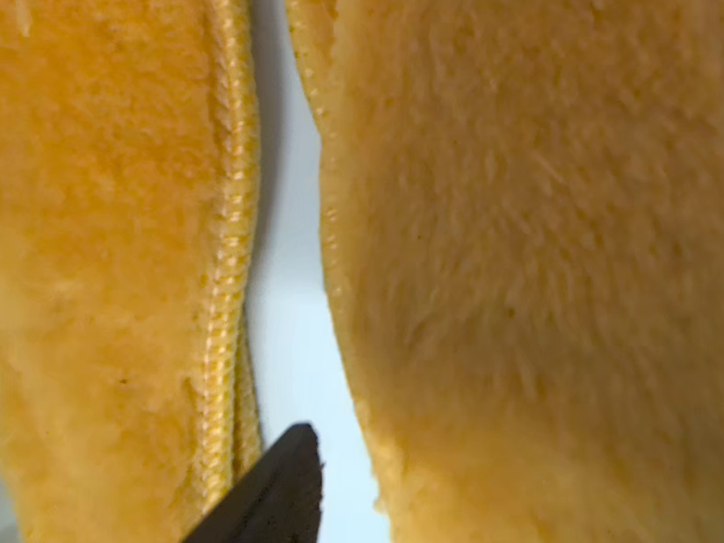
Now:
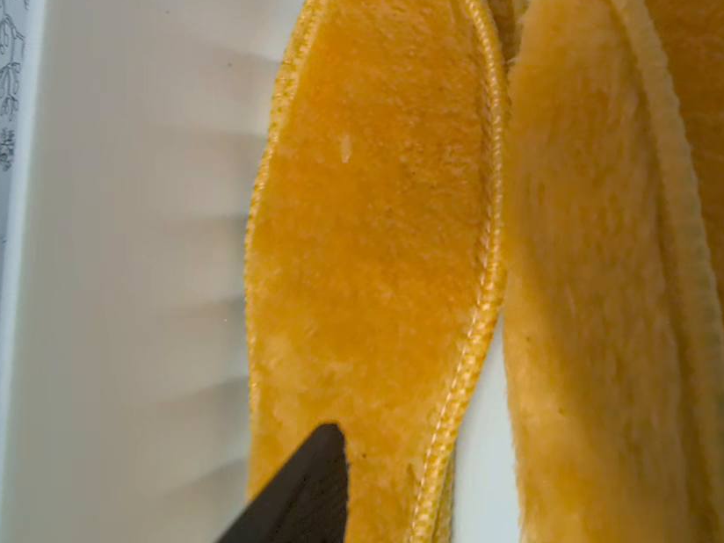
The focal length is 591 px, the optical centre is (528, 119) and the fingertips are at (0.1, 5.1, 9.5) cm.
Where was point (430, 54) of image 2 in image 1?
out of view
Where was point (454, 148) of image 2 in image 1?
out of view
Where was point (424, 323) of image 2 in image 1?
[162, 211]
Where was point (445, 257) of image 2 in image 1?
[173, 126]
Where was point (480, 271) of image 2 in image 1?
[223, 135]
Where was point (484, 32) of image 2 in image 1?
out of view
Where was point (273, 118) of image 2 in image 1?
out of view
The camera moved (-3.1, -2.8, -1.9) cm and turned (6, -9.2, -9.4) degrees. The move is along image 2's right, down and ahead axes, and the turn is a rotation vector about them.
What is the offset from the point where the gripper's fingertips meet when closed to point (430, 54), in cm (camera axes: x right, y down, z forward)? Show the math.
Match in image 1: out of view, so can't triangulate
Estimated depth: about 15.1 cm
Right of the camera: about -2.5 cm
Down from the camera: about -1.5 cm
From the fingertips = (right, down, depth) - fingertips = (-2.5, -1.5, 15.1) - (0.1, 5.1, 9.5) = (-2.6, -6.6, 5.6) cm
Between the fingers? no
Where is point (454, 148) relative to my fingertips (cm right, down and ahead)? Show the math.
Match in image 1: out of view, so can't triangulate
Estimated depth: about 14.8 cm
Right of the camera = (x - centre x) * depth / focal length = (454 - 528) * 14.8 / 591 = -1.9 cm
Down from the camera = (y - centre y) * depth / focal length = (148 - 119) * 14.8 / 591 = 0.7 cm
From the fingertips = (right, down, depth) - fingertips = (-1.9, 0.7, 14.8) - (0.1, 5.1, 9.5) = (-2.0, -4.4, 5.3) cm
Between the fingers? no
